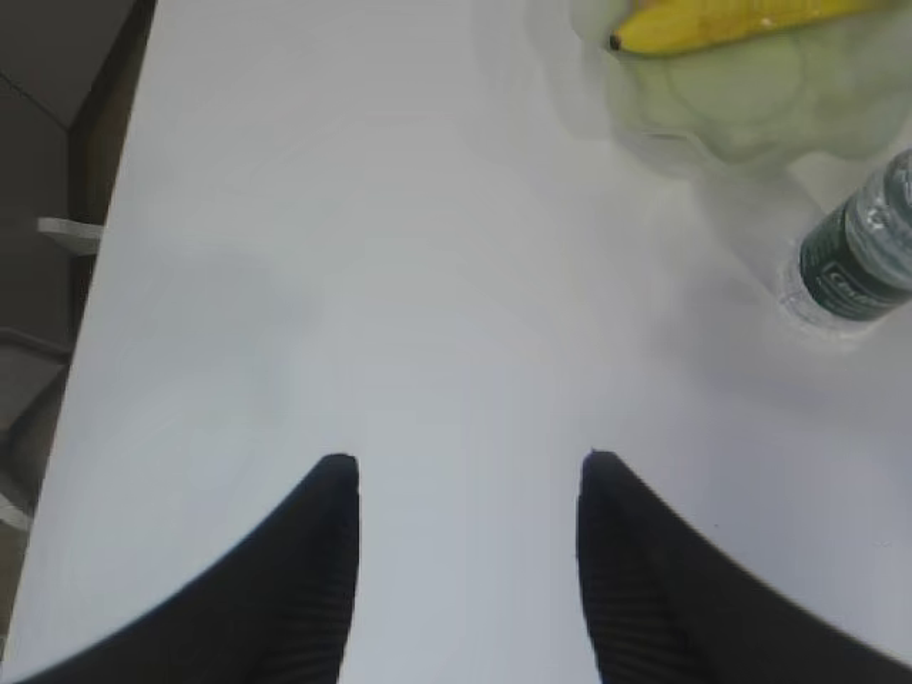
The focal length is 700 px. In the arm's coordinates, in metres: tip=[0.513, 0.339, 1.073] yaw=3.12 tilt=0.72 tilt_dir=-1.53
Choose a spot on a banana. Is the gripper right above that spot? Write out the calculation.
Banana: at (673, 27)
Going straight down, the gripper lands at: (487, 553)
Gap right in the image ≈ 0.122 m
Gap up in the image ≈ 0.321 m
Image right, in the arm's axes = (cos(yaw), sin(yaw)) = (cos(3.12), sin(3.12)) = (-1.000, 0.022)
Image up, in the arm's axes = (-sin(yaw), cos(yaw)) = (-0.022, -1.000)
Move = gap right × image right + gap up × image up = 0.122 × (-1.000, 0.022) + 0.321 × (-0.022, -1.000) = (-0.129, -0.318) m
New position = tip + move = (0.513, 0.339) + (-0.129, -0.318) = (0.384, 0.021) m
Distance to move = √((-0.129)² + (-0.318)²) = 0.343 m
Lined up (within 0.02 m)? 0.343 ≥ 0.02, so no
